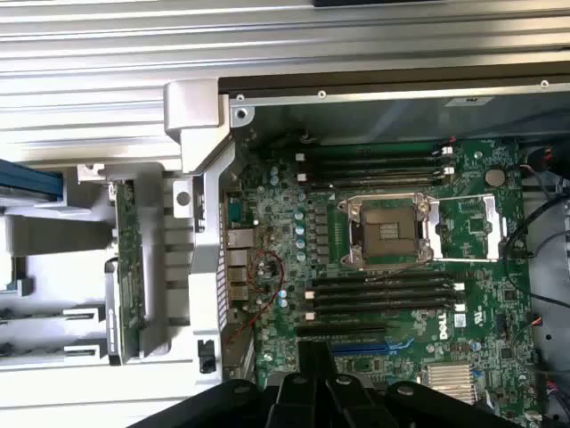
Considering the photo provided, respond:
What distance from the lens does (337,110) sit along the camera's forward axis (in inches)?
9.46

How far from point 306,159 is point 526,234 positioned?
0.798 feet

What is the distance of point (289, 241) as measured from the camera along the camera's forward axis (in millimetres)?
362

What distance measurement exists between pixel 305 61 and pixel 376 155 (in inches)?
5.16

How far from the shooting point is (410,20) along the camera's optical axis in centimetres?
38.3

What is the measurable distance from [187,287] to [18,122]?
0.265 meters

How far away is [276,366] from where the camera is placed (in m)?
0.356

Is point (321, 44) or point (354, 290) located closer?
point (354, 290)

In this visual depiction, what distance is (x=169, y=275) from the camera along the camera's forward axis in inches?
14.93

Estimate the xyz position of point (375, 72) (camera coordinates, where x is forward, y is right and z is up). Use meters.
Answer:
(0.216, 0.056, 0.090)

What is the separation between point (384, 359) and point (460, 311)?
0.305 feet

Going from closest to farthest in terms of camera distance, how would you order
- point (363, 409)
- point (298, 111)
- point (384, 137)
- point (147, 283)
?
point (363, 409) < point (298, 111) < point (384, 137) < point (147, 283)

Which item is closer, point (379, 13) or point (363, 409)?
point (363, 409)

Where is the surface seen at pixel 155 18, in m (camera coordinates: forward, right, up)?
(0.390, -0.145, 0.224)

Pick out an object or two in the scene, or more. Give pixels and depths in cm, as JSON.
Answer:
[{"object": "ram", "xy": [130, 267], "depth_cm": 32.0}]

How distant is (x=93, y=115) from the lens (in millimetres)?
388

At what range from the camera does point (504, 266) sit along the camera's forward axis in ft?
1.179

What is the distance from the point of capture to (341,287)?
35.7 cm
